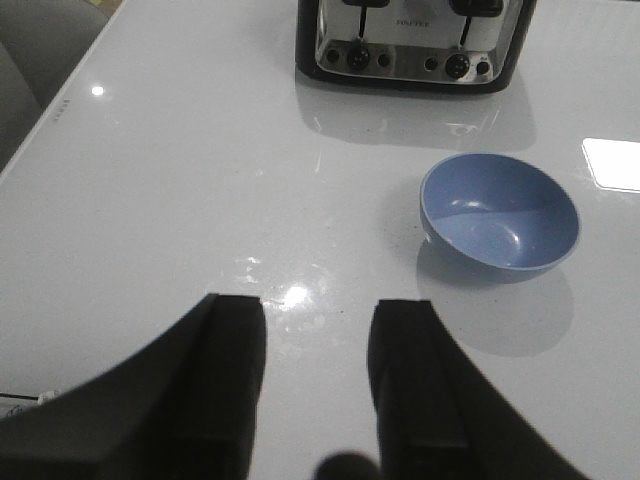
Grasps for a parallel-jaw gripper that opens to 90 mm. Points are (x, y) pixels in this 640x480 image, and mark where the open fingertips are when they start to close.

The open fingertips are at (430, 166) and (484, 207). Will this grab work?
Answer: Yes

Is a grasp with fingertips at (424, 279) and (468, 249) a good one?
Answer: Yes

